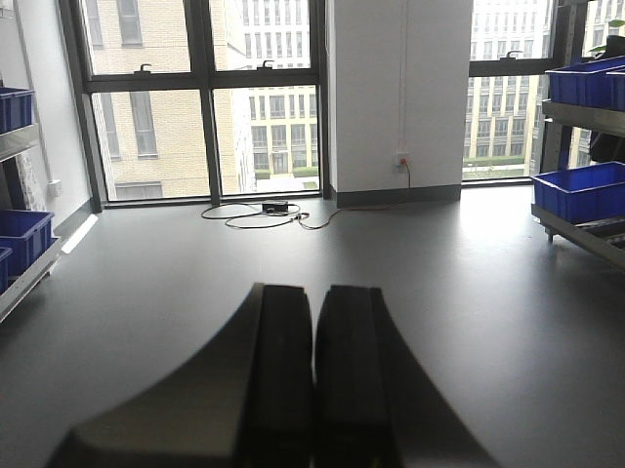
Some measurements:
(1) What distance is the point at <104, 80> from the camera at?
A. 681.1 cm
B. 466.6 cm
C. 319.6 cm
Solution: C
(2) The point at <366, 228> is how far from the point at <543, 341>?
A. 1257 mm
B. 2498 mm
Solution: A
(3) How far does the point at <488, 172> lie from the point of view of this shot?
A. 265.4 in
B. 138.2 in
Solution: B
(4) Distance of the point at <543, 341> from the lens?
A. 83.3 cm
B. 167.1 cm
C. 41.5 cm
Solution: B
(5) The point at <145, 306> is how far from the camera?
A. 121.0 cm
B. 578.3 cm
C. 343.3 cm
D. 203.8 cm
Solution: D
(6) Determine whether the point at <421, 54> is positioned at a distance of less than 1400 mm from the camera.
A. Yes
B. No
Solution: B
